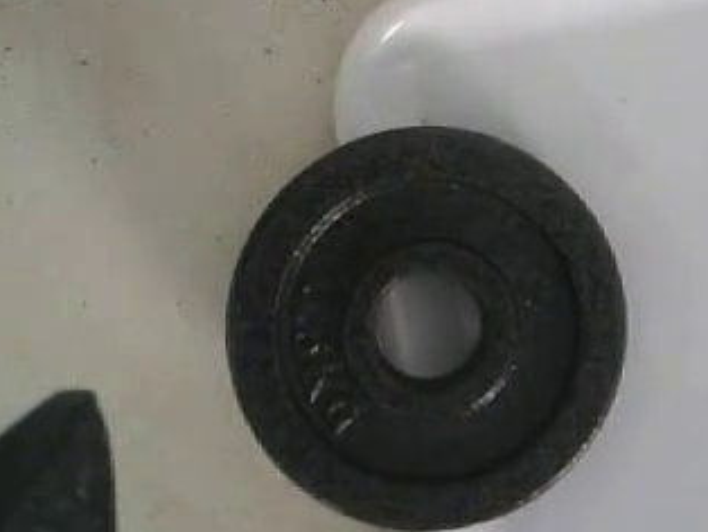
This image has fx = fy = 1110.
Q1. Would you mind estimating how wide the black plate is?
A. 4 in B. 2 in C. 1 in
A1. A.

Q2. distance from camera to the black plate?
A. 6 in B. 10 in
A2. B.

